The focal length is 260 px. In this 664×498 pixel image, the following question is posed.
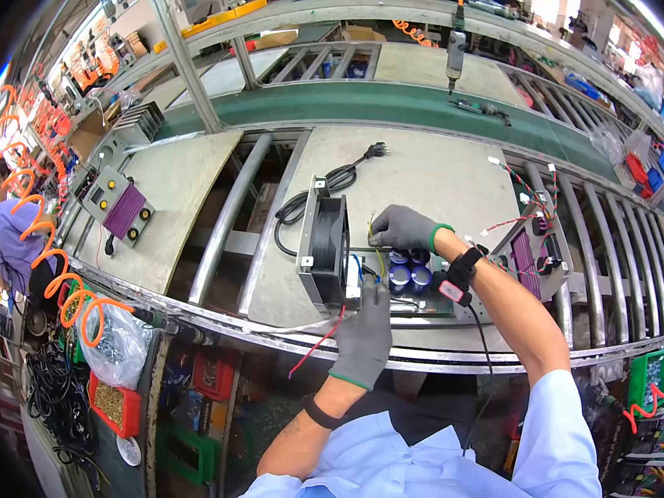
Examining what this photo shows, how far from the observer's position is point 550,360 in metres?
0.198

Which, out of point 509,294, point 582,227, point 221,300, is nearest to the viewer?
point 509,294

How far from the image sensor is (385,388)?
58.8 centimetres

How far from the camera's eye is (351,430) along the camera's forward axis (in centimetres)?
46.1

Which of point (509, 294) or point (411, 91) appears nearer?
point (509, 294)

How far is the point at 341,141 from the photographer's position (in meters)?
0.681

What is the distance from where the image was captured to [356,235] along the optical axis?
20.78 inches

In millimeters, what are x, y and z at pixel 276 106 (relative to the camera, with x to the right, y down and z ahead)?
(-221, -545, 857)

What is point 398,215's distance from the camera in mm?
394

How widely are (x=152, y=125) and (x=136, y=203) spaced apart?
0.670 metres

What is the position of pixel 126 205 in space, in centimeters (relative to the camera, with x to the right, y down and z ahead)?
(-60.1, -12.9, 55.4)

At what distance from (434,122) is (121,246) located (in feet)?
3.642

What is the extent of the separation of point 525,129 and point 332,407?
1.054 m

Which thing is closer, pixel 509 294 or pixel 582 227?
pixel 509 294

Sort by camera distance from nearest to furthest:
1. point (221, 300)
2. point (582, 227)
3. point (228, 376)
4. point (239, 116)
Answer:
point (582, 227)
point (228, 376)
point (239, 116)
point (221, 300)

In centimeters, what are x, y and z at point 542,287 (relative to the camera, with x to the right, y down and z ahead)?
(32.1, 5.8, 28.9)

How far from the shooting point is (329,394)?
309mm

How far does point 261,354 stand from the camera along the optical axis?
0.989 metres

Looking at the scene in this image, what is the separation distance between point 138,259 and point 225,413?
60.7 cm

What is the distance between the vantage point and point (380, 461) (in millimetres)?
368

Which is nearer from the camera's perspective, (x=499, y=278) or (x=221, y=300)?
(x=499, y=278)

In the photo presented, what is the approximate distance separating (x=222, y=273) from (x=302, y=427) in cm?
90.5

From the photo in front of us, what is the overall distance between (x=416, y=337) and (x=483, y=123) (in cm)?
74.8
